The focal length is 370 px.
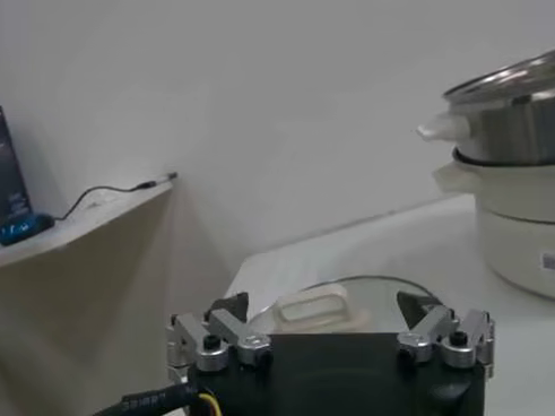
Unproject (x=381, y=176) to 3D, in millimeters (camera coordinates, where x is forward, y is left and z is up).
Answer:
(734, -209, 62)

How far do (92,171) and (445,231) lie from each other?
737 mm

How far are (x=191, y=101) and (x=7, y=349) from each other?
84.1 cm

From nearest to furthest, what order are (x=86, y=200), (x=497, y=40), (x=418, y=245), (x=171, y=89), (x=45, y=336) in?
(x=418, y=245) < (x=497, y=40) < (x=171, y=89) < (x=86, y=200) < (x=45, y=336)

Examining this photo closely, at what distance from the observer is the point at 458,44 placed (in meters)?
0.64

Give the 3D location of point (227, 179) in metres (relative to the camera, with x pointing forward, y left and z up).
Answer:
(0.792, 0.103, 0.060)

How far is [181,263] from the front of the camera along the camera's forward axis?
2.842 feet

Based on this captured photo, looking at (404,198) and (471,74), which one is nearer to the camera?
(471,74)

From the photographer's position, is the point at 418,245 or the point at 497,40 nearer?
the point at 418,245

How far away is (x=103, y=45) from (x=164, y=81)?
0.454 ft

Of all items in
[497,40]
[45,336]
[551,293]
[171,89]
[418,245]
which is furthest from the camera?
[45,336]

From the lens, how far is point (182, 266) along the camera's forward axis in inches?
34.17

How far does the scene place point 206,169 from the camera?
793mm

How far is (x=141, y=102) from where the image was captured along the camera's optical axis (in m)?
0.78

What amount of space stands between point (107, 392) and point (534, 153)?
1.11 meters

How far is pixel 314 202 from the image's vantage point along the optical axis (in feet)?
2.54

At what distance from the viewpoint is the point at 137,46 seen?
2.455 ft

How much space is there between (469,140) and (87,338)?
0.99 m

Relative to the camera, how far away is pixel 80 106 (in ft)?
2.64

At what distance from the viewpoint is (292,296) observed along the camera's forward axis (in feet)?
1.41

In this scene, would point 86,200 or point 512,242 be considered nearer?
point 512,242

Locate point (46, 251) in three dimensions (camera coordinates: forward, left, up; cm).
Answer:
(51.1, 30.5, -5.8)

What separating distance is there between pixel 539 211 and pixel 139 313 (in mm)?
867
